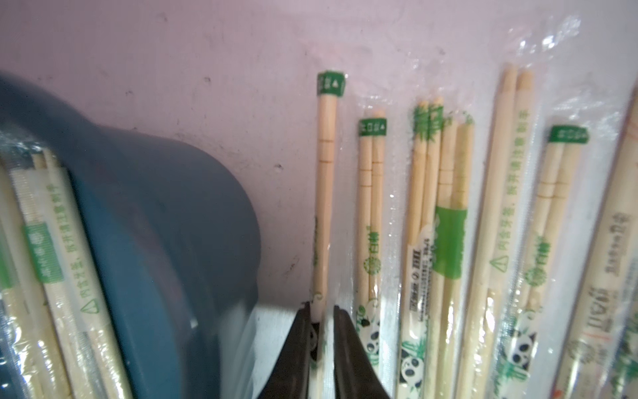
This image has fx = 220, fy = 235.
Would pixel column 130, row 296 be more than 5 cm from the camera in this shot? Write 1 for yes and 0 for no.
1
